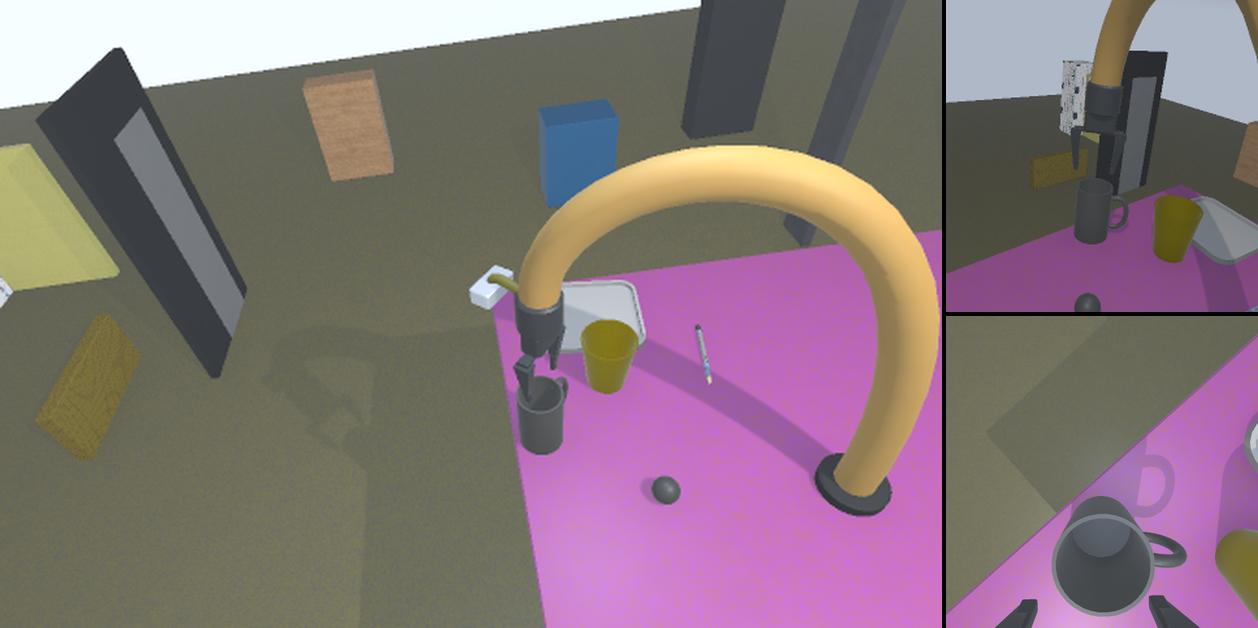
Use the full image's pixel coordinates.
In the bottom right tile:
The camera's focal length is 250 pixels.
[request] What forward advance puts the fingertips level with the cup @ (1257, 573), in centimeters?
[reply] 5.7
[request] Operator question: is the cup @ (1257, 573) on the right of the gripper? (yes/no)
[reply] yes
